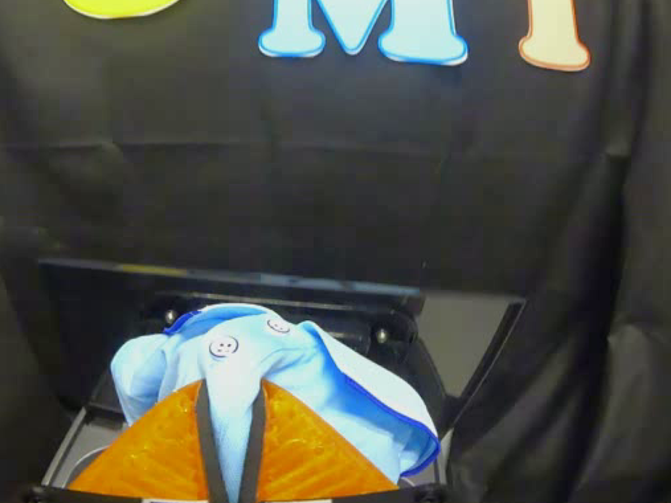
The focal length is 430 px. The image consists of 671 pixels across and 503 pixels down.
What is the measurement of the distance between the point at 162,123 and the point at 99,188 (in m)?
0.20

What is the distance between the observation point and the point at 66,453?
12.91 inches

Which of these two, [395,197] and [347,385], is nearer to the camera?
[347,385]

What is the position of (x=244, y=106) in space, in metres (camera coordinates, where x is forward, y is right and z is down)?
(0.692, -0.150, -0.285)

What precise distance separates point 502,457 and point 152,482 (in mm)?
1154

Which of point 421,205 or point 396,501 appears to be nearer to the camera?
point 396,501

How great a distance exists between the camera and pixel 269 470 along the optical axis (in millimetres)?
87

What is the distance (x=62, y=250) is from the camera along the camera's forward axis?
0.80 m

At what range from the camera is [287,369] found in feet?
0.47

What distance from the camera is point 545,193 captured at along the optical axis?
0.78 metres

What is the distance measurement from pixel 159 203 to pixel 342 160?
35.9 centimetres

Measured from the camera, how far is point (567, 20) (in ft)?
2.01

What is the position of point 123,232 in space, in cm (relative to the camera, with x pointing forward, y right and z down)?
(80.1, -42.5, -4.0)

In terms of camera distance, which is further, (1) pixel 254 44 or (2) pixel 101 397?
(1) pixel 254 44

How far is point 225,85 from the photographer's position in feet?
2.20

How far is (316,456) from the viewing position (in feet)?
0.31

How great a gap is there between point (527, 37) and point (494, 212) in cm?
37.9

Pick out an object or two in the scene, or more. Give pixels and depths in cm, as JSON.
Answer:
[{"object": "light blue garment", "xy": [269, 367], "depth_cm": 13.9}, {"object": "washing machine", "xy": [295, 295], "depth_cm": 28.2}]
